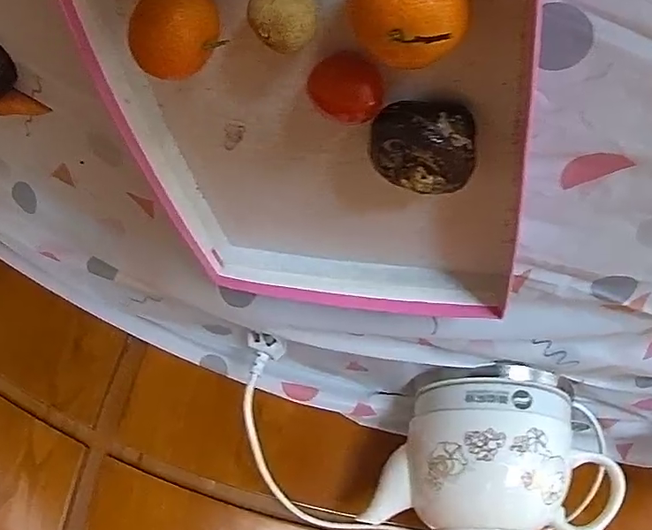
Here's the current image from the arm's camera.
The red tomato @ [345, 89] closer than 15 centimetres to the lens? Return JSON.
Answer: {"answer": false}
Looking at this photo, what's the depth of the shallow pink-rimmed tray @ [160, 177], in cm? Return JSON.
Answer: {"answer_cm": 28.7}
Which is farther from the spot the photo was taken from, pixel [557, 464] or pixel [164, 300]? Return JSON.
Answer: {"answer": "pixel [164, 300]"}
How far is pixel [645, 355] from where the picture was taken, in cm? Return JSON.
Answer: {"answer_cm": 38.7}
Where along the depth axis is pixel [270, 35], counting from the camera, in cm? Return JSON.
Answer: {"answer_cm": 18.6}
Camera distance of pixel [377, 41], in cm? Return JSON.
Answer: {"answer_cm": 16.3}
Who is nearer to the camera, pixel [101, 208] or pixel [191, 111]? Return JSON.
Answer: {"answer": "pixel [191, 111]"}
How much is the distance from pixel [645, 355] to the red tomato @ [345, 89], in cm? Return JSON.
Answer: {"answer_cm": 34.3}
